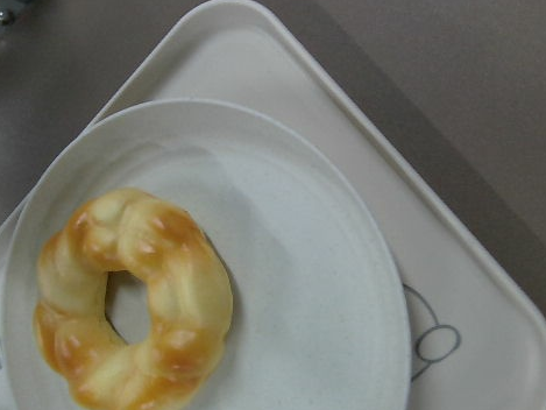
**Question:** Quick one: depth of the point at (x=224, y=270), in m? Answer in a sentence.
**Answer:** The point at (x=224, y=270) has a depth from the camera of 0.243m.

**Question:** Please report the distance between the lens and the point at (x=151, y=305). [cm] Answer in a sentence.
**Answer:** Measured from the camera, the point at (x=151, y=305) is 23.3cm away.

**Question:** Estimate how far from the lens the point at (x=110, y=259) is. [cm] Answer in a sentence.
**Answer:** Seen from the camera, the point at (x=110, y=259) lies at a depth of 24.9cm.

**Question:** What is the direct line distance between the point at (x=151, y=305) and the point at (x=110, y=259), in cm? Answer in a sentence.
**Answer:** From the point at (x=151, y=305) to the point at (x=110, y=259) it is 3.3cm.

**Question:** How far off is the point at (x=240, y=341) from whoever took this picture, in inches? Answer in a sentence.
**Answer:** From the viewpoint of this photo, the point at (x=240, y=341) is 9.7in away.

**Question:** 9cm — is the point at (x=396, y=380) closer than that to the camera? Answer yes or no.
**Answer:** no

